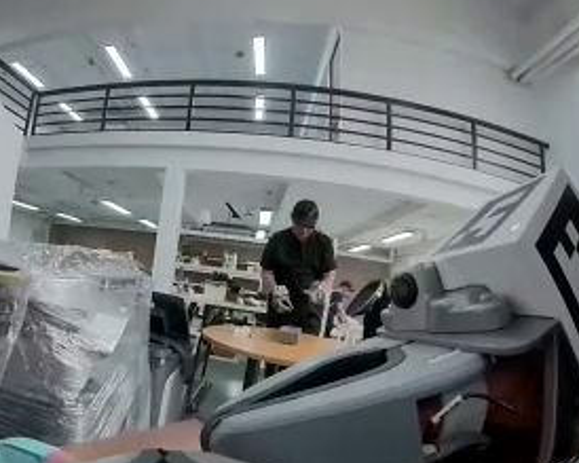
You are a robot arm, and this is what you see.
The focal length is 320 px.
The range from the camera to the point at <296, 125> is 175.1 inches.
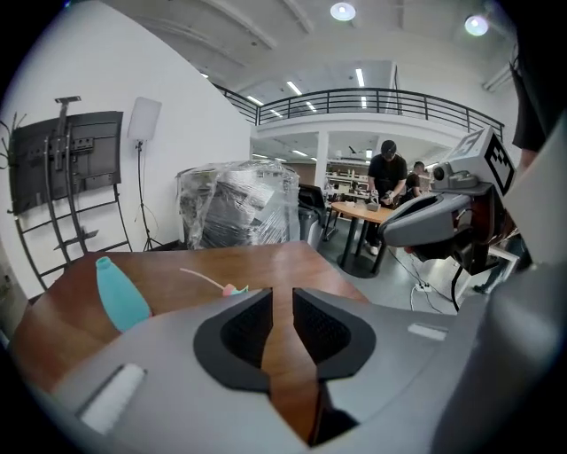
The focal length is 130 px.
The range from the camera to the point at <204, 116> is 53.3 inches.
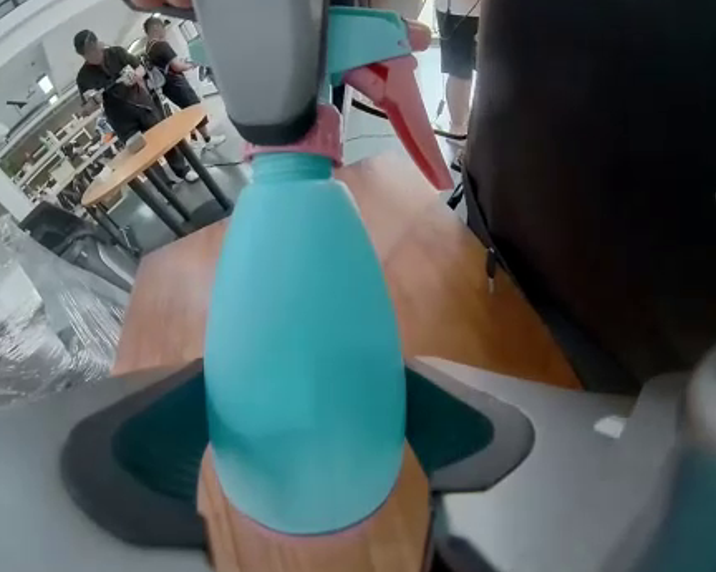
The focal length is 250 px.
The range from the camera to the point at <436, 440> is 3.6 inches.
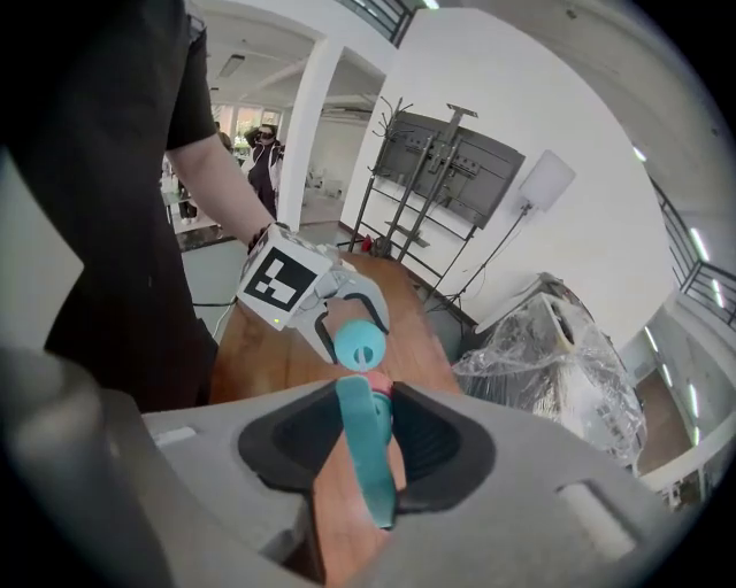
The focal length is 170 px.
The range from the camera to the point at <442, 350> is 19.5 inches.
